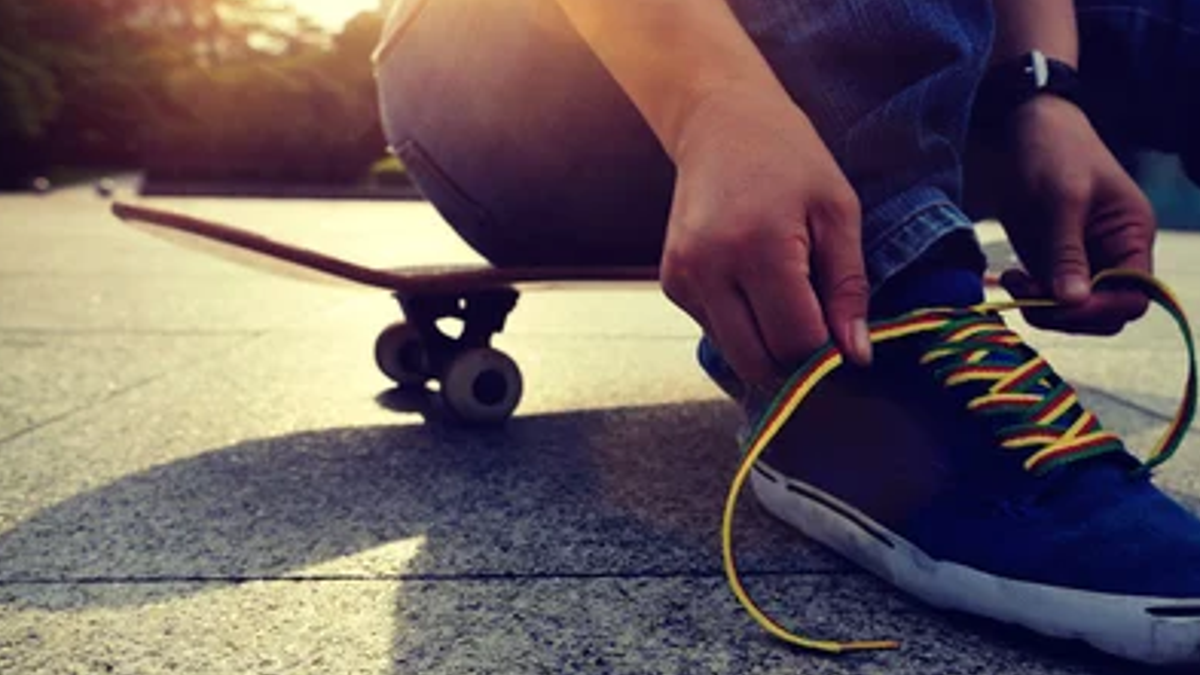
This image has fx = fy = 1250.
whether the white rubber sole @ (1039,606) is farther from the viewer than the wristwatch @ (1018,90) no
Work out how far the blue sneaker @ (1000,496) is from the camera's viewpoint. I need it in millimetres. about 563 millimetres
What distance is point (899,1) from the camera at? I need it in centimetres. about 57 centimetres
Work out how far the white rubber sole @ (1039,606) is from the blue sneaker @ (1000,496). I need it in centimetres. about 6 centimetres
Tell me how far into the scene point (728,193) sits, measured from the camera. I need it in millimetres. about 484 millimetres
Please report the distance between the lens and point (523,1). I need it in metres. about 0.70 metres
